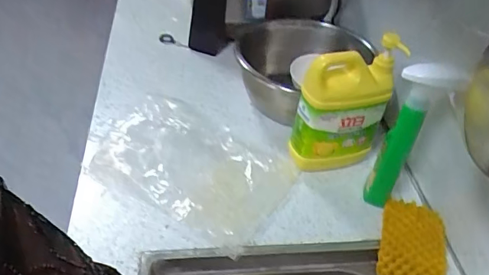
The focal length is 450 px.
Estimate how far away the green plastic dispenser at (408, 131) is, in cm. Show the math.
Opposite edges: (453, 67), (363, 200)
Real span ~ 22.6 cm
Span in pixels = sqrt((453 - 363)**2 + (200 - 67)**2) = 161 px
Distance = focal length * real span / span in pixels = 450 * 22.6 / 161 = 63.2 cm
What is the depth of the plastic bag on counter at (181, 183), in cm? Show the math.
Opposite edges: (112, 123), (273, 211)
Real span ~ 28.6 cm
Span in pixels = sqrt((273 - 112)**2 + (211 - 123)**2) = 183 px
Distance = focal length * real span / span in pixels = 450 * 28.6 / 183 = 70.3 cm
